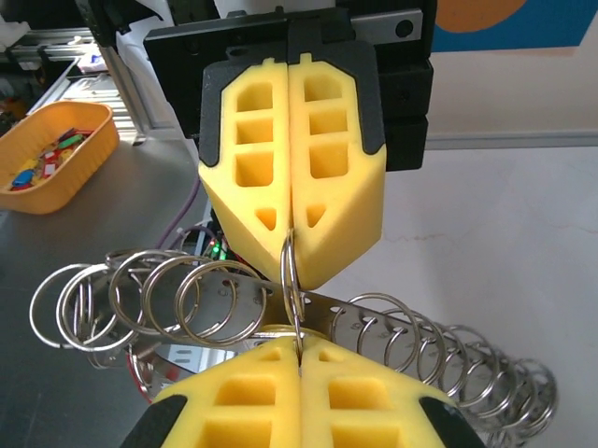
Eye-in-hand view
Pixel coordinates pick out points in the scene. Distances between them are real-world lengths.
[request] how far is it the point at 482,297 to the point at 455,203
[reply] Best guess: 163mm.
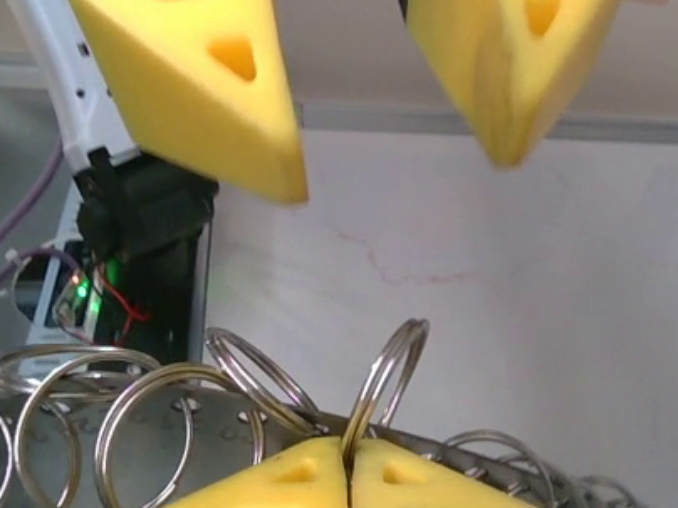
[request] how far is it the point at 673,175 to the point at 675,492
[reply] Best guess: 369mm.
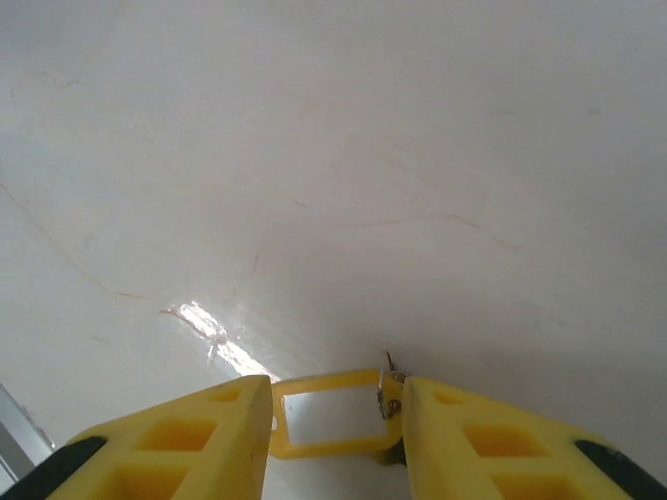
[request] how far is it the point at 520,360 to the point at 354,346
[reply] Best guess: 46mm.
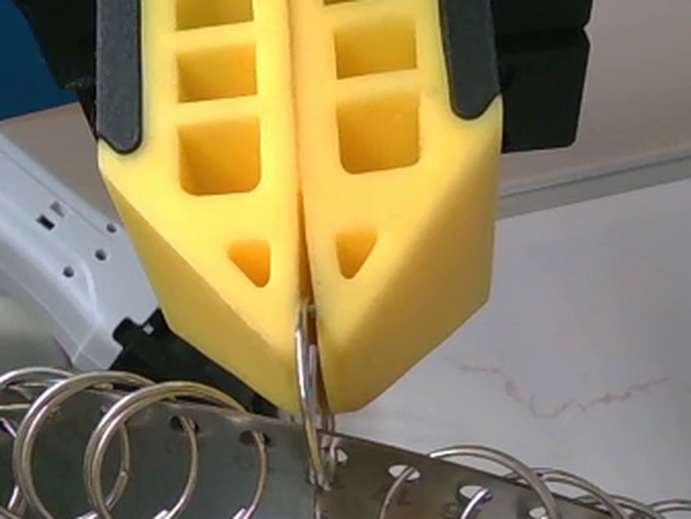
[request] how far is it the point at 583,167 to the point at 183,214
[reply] Best guess: 683mm.
